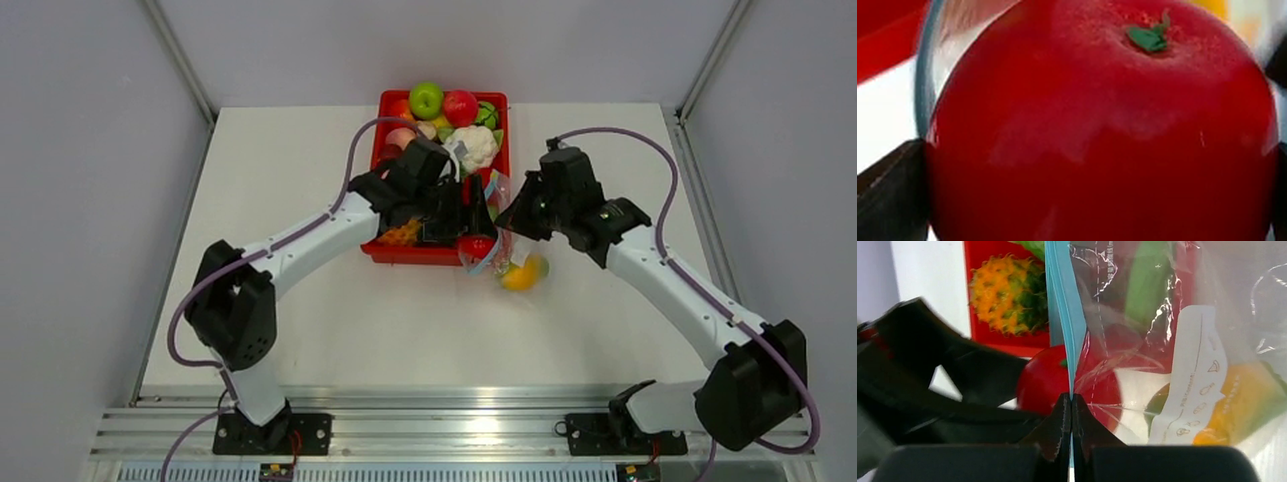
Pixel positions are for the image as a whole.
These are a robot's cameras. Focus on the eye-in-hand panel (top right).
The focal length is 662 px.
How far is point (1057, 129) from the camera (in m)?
0.114
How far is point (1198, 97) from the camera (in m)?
0.119
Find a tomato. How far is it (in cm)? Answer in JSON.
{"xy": [1101, 162], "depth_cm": 11.3}
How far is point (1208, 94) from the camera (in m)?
0.120
